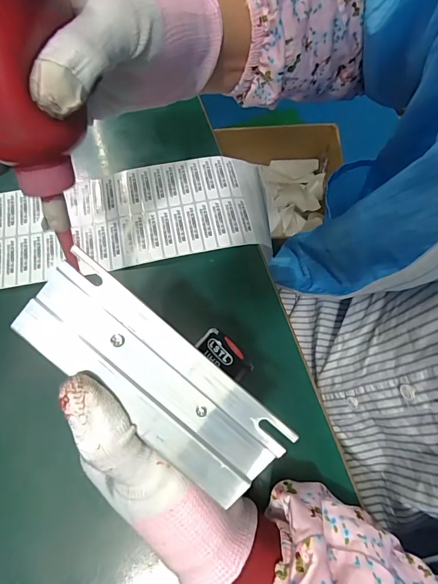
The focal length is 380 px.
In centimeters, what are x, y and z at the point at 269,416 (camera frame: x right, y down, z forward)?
(2.1, 5.4, 16.9)

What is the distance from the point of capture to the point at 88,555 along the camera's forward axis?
0.25 meters

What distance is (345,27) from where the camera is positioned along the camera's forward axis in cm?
27.1

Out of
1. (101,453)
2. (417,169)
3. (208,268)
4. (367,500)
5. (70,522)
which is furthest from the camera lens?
(367,500)

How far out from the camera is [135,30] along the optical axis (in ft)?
0.57

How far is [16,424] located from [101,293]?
0.19m

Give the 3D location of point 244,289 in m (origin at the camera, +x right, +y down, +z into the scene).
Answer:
(0.020, -0.002, 0.327)

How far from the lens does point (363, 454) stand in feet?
1.22

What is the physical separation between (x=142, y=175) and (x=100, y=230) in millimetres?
68

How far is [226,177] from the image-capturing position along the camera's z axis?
0.36 m

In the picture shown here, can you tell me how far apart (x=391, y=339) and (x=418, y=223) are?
0.307ft

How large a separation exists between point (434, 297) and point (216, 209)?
186 millimetres

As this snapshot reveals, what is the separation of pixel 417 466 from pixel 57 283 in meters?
0.29

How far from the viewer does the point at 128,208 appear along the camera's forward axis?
34.7 centimetres

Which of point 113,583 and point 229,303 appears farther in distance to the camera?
point 229,303

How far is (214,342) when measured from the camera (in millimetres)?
187

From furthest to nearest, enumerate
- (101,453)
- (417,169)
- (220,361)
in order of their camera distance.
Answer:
(417,169) > (220,361) > (101,453)

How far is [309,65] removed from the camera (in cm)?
27.8

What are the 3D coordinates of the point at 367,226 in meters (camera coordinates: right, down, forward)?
(0.111, -0.050, 0.299)

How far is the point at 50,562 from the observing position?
25.1 centimetres

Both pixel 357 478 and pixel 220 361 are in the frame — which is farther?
pixel 357 478

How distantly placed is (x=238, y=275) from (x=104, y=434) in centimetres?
19.9
